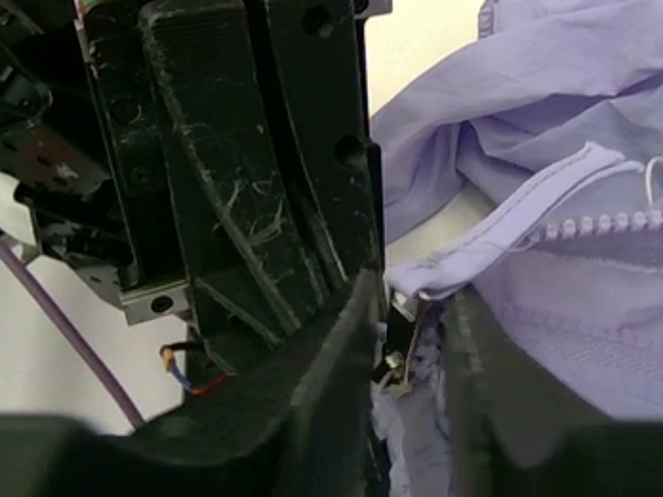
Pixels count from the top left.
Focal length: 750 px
Of the point at column 425, row 223 and the point at column 353, row 134, which is a longer way from the camera? Reply in plain English.
That's the point at column 425, row 223.
How far off is the point at column 309, row 162 from whoever took this picture? Reply in plain English.
Depth: 181 millimetres.
How far into the scene is the point at column 31, row 6, counting from the camera? Reply in plain English.
It's roughly 241 millimetres from the lens.
What's the distance from my viewpoint to the point at column 164, row 79? Reply in plain English.
Close to 169 millimetres.
How far back from the point at column 286, row 438 is the point at column 570, row 130 along the optical axis? Reply in plain English.
Roughly 254 millimetres farther from the camera.
How far is the point at column 353, row 134 away from the point at column 425, row 223? Reply in plain English.
I get 241 millimetres.
